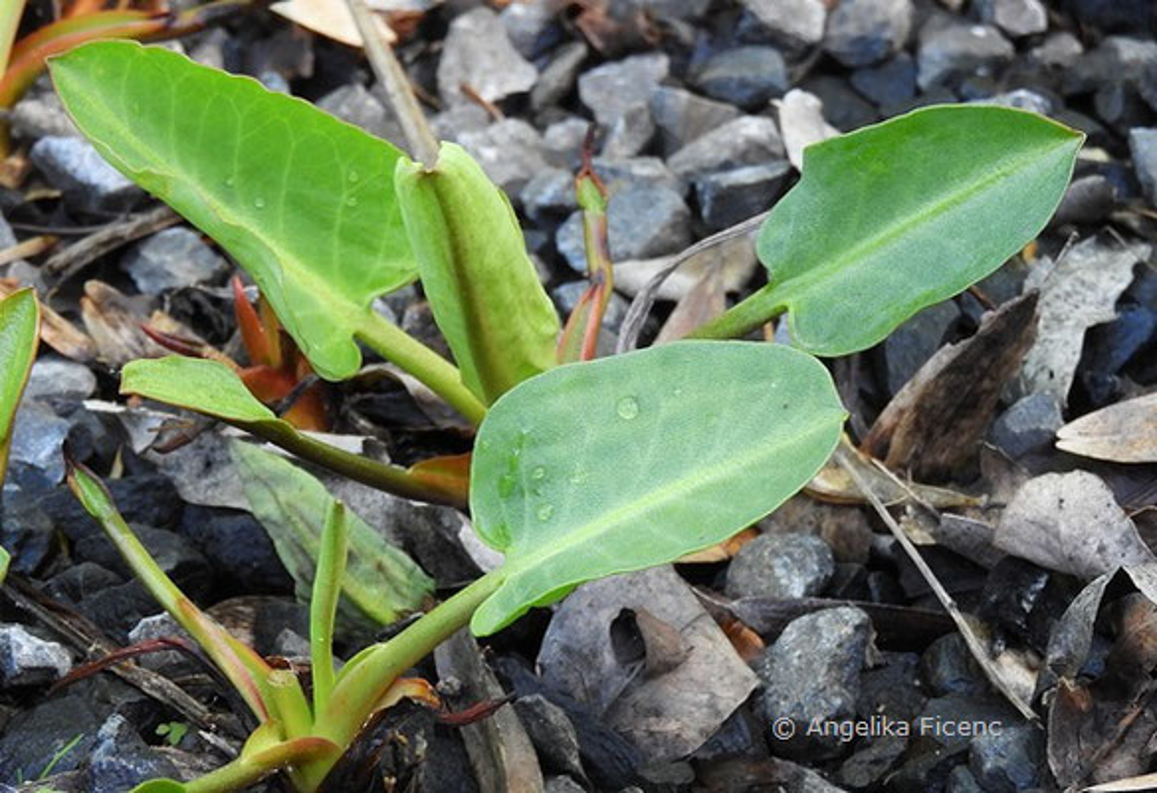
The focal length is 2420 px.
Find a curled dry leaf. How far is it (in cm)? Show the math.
Pixel: (953, 397)
Endpoints: (894, 466), (1035, 294)
Apparent span = √((1035 - 894)² + (466 - 294)²) = 222 px
Physical span ≈ 6.5 cm
Distance = focal length · physical span / apparent span = 2420 · 6.5 / 222 = 70.9 cm
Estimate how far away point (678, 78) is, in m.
0.893
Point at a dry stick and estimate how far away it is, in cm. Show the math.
Pixel: (940, 593)
Endpoints: (841, 456), (1029, 720)
Apparent span = √((1029 - 841)² + (720 - 456)²) = 324 px
Physical span ≈ 8.5 cm
Distance = focal length · physical span / apparent span = 2420 · 8.5 / 324 = 63.5 cm
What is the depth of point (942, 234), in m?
0.649
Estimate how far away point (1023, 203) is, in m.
0.636
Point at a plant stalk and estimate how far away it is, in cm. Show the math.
Pixel: (357, 464)
Endpoints: (238, 423), (464, 506)
Apparent span = √((464 - 238)² + (506 - 423)²) = 241 px
Physical span ≈ 6.6 cm
Distance = focal length · physical span / apparent span = 2420 · 6.6 / 241 = 66.3 cm
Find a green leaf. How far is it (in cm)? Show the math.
Pixel: (902, 221)
Endpoints: (700, 336), (1068, 129)
Apparent span = √((1068 - 700)² + (336 - 129)²) = 422 px
Physical span ≈ 11.4 cm
Distance = focal length · physical span / apparent span = 2420 · 11.4 / 422 = 65.4 cm
